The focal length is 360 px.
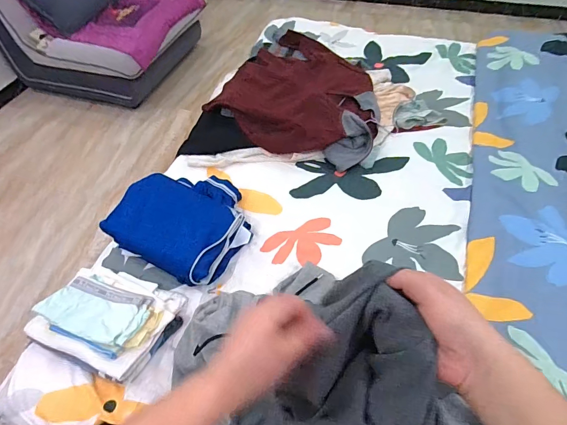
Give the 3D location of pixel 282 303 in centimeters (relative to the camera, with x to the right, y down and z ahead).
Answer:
(-0.1, 8.3, 32.6)

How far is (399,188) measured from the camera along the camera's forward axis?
109.1 centimetres

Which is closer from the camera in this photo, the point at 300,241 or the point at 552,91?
the point at 300,241

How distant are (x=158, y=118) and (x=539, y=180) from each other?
2.08 meters

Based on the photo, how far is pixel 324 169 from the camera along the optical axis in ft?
3.76

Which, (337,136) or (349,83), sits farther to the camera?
(349,83)

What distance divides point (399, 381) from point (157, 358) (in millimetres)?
629

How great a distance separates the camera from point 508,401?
0.847 ft

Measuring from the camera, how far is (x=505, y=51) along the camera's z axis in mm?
1479

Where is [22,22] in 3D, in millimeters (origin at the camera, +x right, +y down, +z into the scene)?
(-1611, -1172, 2147)

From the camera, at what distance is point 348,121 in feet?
3.86

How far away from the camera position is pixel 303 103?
122.0 cm

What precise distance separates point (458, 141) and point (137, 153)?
169.7 cm

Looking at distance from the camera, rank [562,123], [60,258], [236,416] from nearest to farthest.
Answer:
[236,416]
[562,123]
[60,258]

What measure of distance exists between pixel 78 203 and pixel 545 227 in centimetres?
199.1

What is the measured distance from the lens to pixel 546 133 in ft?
3.90

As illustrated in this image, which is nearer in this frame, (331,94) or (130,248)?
(130,248)

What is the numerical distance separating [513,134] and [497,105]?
0.18 m

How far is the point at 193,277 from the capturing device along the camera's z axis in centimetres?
82.8

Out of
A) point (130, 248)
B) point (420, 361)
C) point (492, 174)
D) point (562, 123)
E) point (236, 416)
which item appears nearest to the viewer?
point (420, 361)

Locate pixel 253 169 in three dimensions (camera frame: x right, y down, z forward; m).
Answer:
(-0.098, -0.139, 1.150)

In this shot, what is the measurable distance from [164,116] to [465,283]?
2.08 meters

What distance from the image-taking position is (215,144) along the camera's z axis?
130.7 cm
